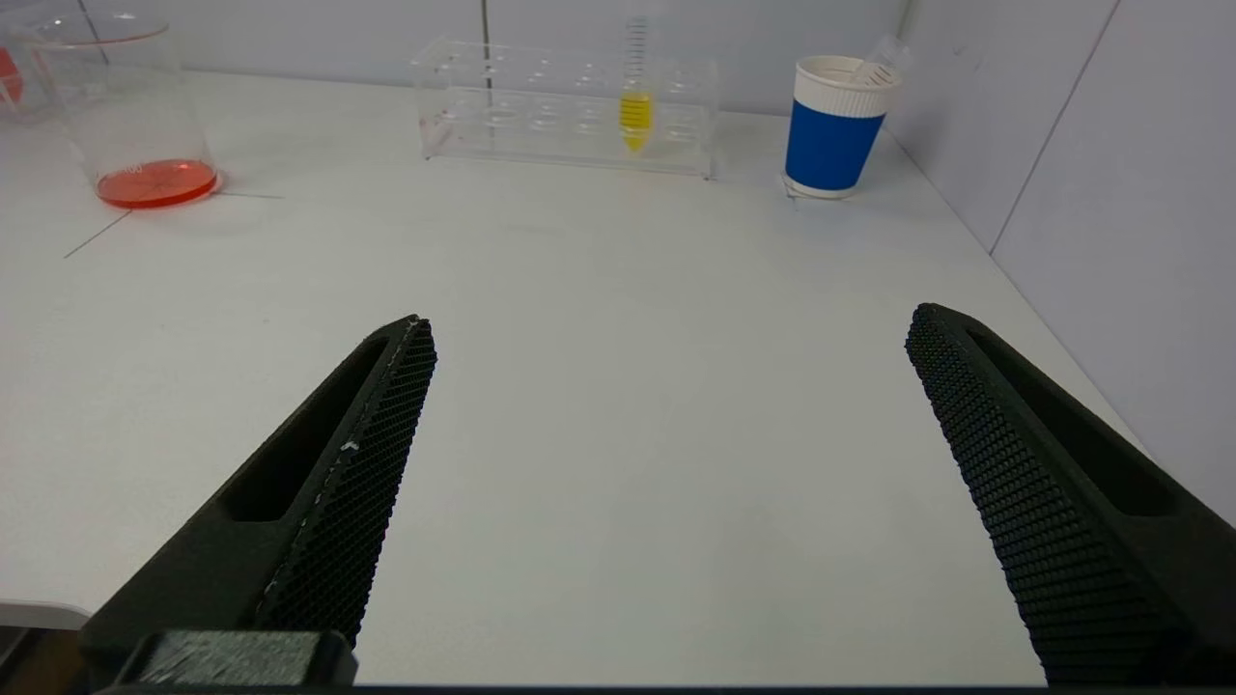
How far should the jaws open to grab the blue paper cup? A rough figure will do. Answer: 6 centimetres
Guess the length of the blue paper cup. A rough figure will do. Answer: 11 centimetres
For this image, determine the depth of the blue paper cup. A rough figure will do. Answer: 45 centimetres
